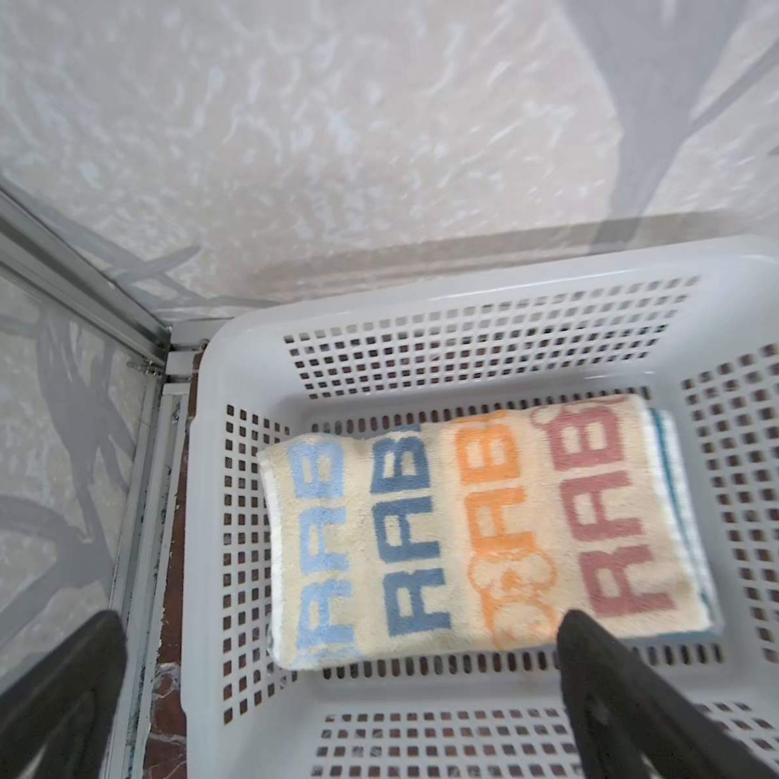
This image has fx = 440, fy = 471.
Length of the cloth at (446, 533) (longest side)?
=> close to 10 inches
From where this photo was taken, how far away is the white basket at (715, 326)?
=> Its depth is about 11 inches.
